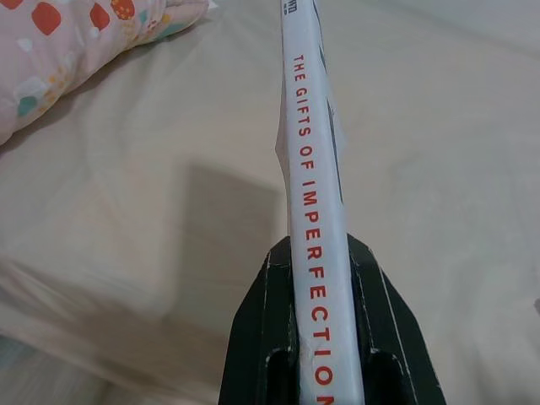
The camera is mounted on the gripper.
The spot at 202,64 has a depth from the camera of 20.1 inches.
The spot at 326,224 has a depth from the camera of 3.1 inches.
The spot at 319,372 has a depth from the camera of 2.5 inches.
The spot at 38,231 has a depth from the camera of 11.8 inches.
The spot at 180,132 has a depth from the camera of 16.2 inches.
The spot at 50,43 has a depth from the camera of 12.9 inches.
